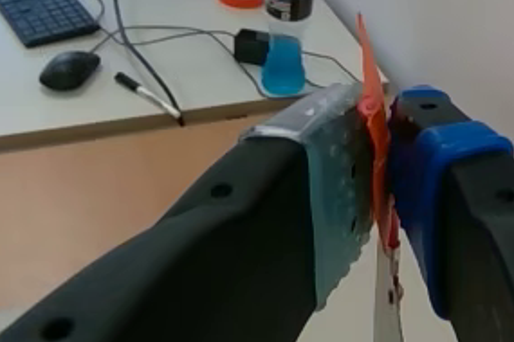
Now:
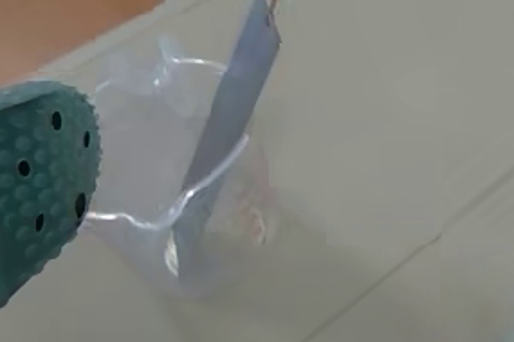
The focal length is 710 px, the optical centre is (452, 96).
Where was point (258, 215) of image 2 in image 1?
out of view
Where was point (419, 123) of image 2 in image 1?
out of view
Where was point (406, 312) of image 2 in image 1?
out of view
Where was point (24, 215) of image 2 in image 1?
on the gripper
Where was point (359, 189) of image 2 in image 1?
out of view
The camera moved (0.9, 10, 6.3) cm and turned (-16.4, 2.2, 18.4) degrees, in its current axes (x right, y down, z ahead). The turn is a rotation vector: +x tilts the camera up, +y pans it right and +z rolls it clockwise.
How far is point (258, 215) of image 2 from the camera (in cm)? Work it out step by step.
In image 1: out of view, so can't triangulate
Depth by eye ≈ 33.8 cm
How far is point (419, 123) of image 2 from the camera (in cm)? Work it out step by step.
In image 1: out of view, so can't triangulate
Depth by eye ≈ 42.3 cm
